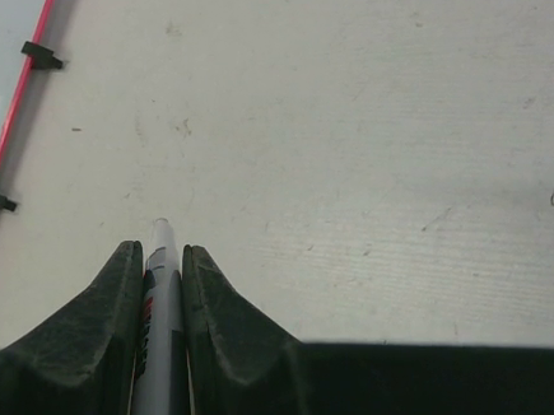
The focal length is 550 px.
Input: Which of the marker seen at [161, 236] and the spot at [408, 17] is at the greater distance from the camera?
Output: The spot at [408, 17] lies farther out.
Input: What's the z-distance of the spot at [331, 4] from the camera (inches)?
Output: The camera is 16.1 inches from the spot at [331, 4].
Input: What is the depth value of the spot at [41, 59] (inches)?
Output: The depth is 20.0 inches.
